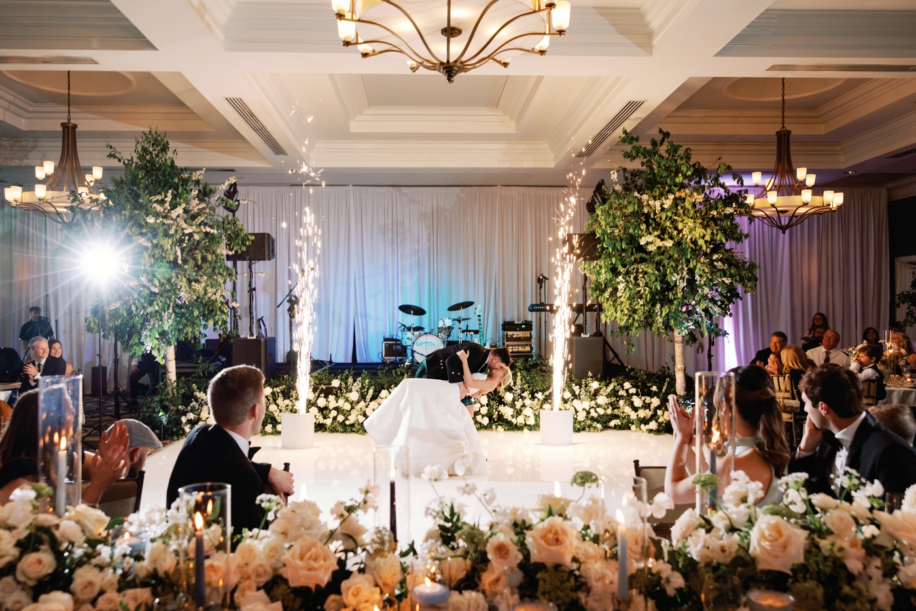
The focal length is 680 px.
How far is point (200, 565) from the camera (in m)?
1.357
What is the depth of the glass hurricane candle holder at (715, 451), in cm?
184.6
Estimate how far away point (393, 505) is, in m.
1.679
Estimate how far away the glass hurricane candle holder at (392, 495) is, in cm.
166.2
